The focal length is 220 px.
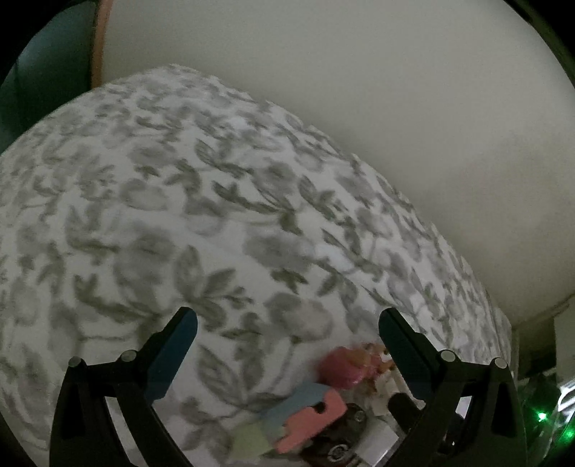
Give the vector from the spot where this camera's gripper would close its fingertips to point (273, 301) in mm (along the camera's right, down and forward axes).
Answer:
(-12, 15, 67)

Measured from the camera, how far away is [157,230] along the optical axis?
185 mm

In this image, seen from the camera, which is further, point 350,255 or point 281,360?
point 350,255

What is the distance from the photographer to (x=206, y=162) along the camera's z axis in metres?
0.253

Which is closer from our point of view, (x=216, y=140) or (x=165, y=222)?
(x=165, y=222)

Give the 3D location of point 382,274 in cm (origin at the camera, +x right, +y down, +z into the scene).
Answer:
(11.8, 3.5, 25.2)

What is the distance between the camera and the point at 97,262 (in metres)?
0.149

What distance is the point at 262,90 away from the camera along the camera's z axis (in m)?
0.404

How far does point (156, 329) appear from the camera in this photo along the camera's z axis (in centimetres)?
14.8

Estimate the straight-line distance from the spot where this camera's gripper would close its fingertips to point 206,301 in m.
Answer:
0.083

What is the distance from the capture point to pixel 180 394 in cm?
13.0

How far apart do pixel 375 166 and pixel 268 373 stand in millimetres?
416

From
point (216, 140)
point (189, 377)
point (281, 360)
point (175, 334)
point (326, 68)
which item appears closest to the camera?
point (175, 334)

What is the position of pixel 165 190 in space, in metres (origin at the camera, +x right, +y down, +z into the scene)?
(-0.135, -0.063, 0.214)

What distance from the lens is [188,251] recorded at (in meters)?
0.190

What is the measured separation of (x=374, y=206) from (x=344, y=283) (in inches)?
6.36

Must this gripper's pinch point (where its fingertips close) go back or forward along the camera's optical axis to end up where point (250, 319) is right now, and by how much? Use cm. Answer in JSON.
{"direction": "forward", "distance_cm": 5.2}

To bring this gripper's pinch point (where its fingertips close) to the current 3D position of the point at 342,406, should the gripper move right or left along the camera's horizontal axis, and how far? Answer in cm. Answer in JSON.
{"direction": "right", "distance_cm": 4.8}

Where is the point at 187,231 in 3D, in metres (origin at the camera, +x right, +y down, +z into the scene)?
(-0.094, -0.014, 0.195)

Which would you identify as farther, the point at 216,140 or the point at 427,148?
the point at 427,148

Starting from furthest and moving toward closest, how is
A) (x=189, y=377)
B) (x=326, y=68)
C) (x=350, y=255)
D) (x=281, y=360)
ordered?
(x=326, y=68), (x=350, y=255), (x=281, y=360), (x=189, y=377)

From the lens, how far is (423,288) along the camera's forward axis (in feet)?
0.912

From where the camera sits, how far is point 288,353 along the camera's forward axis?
0.586 ft

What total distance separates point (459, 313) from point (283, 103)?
1.772ft

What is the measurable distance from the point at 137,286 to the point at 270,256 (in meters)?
0.130

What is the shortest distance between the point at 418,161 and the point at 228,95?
16.01 inches

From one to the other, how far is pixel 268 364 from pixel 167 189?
0.207 m
